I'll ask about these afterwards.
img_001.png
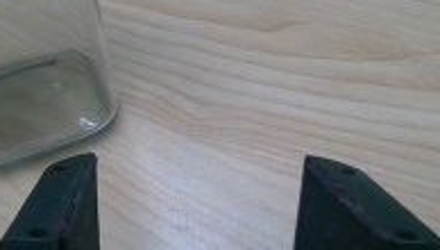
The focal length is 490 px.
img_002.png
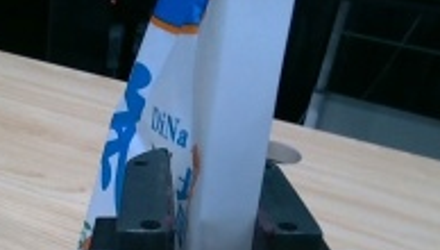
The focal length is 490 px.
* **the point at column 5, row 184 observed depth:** 295mm
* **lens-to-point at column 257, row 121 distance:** 79mm
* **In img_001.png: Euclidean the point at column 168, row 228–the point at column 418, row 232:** 88mm
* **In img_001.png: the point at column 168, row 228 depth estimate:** 150mm
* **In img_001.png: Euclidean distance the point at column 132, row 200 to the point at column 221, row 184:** 29mm
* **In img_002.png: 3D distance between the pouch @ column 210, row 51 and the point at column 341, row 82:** 1603mm
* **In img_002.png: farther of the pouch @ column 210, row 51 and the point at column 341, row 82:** the point at column 341, row 82
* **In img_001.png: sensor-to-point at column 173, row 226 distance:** 150mm
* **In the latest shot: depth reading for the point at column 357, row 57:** 1610mm
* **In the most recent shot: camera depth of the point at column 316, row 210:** 335mm
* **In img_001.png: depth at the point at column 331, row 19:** 229mm
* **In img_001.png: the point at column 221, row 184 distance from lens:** 162mm
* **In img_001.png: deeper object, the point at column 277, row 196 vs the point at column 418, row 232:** the point at column 277, row 196
